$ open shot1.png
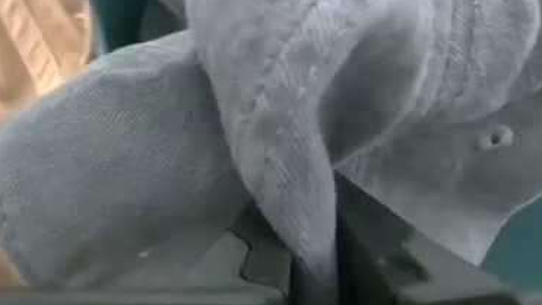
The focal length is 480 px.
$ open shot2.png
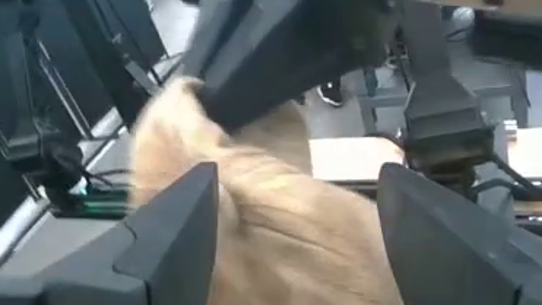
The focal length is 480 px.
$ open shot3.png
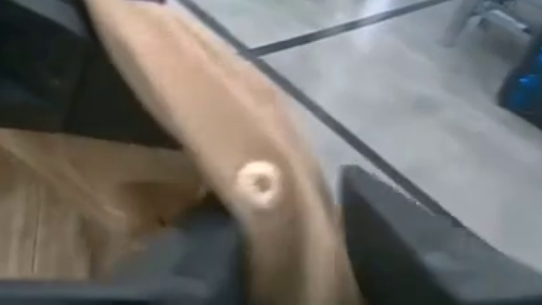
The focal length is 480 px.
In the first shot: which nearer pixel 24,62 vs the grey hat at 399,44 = grey hat at 399,44
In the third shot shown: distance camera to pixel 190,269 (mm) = 63
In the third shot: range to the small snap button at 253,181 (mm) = 85
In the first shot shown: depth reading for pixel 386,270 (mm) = 64
